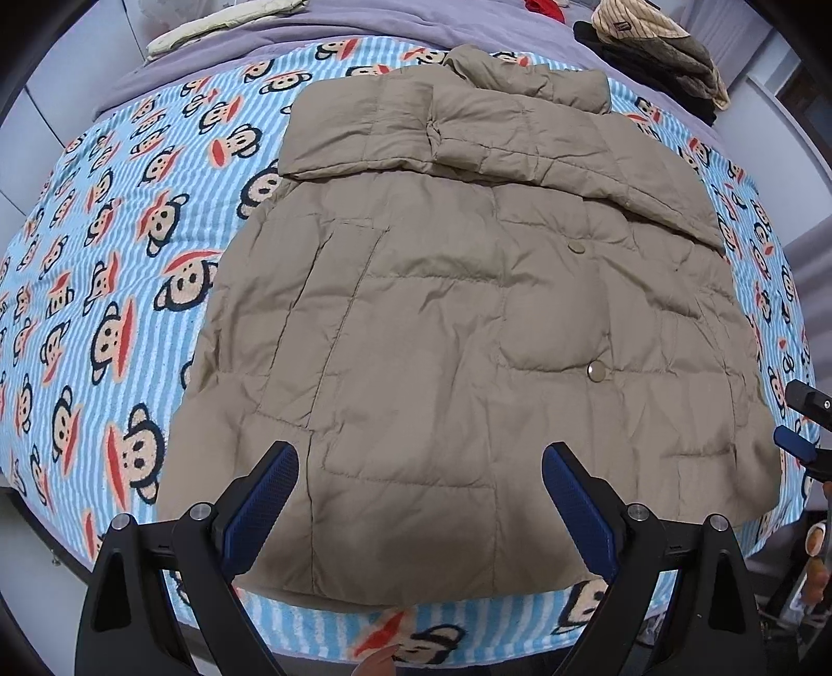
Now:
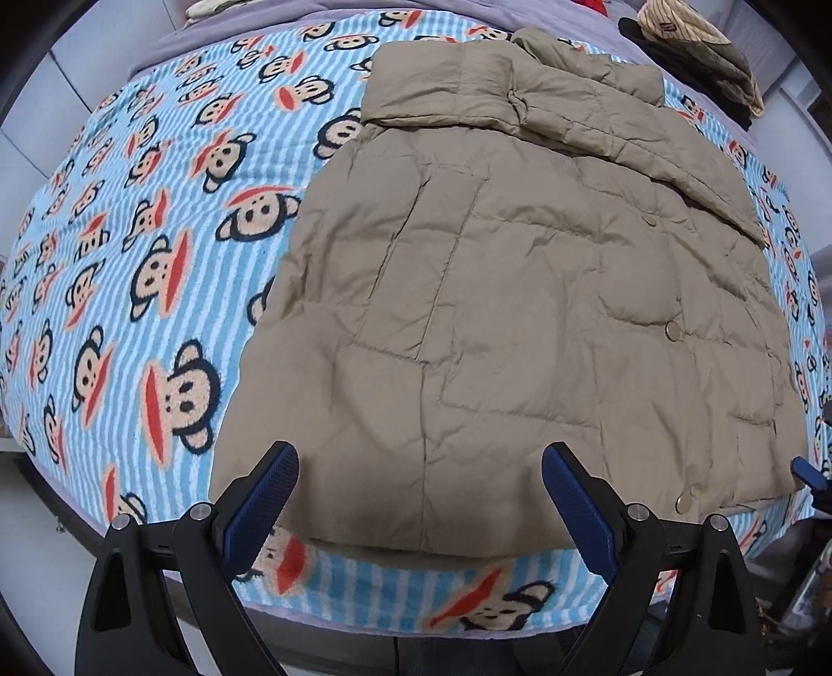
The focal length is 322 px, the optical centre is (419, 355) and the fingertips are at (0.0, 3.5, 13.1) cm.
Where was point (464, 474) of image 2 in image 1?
[345, 534]
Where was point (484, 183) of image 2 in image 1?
[383, 235]
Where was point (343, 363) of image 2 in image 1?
[247, 431]
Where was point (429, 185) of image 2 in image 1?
[327, 247]
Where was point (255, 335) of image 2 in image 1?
[182, 405]
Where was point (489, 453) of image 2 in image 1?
[367, 516]
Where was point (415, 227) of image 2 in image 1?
[311, 294]
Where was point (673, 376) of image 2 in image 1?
[589, 424]
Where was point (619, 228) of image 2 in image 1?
[530, 265]
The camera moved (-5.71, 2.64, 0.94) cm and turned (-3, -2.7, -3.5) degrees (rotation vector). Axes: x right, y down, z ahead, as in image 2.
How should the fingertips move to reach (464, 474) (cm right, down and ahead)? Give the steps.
Same point in image 1: (345, 534)
Lens distortion: too large to triangulate
Depth by eye ≈ 14.0 cm
Right of the camera ≈ 2.1 cm
Down from the camera ≈ 5.5 cm
From the fingertips = (right, down, depth) - fingertips = (2.1, 5.5, 14.0) - (0.0, 3.5, 13.1) = (2.1, 2.0, 0.9) cm
Would the fingertips close on that exact spot? no
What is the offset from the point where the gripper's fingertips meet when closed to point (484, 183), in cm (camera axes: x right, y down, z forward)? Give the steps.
Same point in image 1: (383, 235)
Lens distortion: too large to triangulate
Depth by eye ≈ 20.4 cm
Right of the camera ≈ 4.7 cm
Down from the camera ≈ -12.4 cm
From the fingertips = (right, down, depth) - fingertips = (4.7, -12.4, 20.4) - (0.0, 3.5, 13.1) = (4.7, -15.9, 7.3) cm
Would the fingertips close on that exact spot? no
